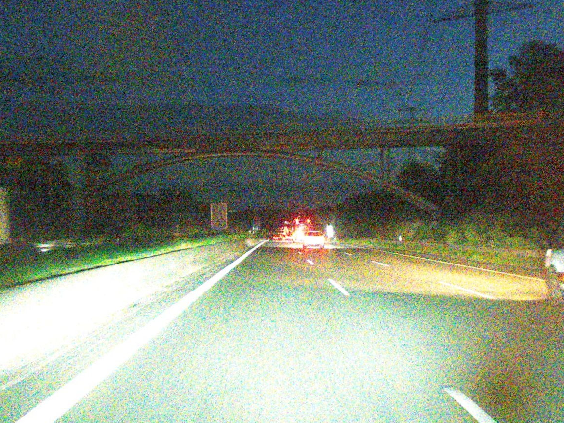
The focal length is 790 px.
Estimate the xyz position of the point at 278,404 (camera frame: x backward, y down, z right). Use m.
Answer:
(-7.10, 1.65, -0.03)

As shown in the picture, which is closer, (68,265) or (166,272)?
(68,265)

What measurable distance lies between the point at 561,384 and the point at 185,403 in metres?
3.81

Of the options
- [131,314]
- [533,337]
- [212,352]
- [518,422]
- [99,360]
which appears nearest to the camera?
[518,422]

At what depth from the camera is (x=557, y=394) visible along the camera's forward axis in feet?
24.7

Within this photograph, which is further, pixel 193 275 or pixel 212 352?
pixel 193 275

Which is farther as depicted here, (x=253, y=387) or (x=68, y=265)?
(x=68, y=265)

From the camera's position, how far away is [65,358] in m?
9.31

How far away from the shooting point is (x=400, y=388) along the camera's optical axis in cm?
760

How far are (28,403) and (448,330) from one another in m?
7.23

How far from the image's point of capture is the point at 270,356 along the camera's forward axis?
968 cm

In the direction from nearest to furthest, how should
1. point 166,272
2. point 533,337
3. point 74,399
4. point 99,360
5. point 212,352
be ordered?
1. point 74,399
2. point 99,360
3. point 212,352
4. point 533,337
5. point 166,272

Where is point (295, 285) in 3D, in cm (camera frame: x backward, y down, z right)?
(-2198, 197, 38)

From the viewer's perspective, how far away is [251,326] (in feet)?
41.2

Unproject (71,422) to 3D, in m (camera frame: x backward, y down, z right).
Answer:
(-6.30, 1.60, -1.67)

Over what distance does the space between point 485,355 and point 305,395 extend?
3282 mm

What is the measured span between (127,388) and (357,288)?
14.0 m

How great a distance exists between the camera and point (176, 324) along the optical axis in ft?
41.8

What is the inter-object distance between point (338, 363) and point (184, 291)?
10530 mm

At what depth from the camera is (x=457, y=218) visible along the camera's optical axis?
68980 mm

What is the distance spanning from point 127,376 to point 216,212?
5737cm

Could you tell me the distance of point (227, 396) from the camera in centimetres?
725

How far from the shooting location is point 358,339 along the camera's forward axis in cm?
1131
